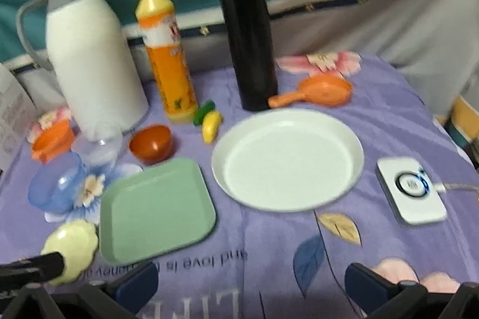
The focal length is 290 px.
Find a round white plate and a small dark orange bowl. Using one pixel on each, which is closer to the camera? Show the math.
Round white plate: at (286, 159), depth ≈ 36.8 cm
Small dark orange bowl: at (151, 145), depth ≈ 40.9 cm
Comparison: 36.8 < 40.9
Closer to the camera: round white plate
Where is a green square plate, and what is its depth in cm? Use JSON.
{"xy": [158, 210], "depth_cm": 34.0}
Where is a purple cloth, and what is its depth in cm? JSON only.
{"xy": [229, 288], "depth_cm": 26.2}
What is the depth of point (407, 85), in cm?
46.6
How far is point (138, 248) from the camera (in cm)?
30.6
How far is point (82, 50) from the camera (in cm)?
35.0
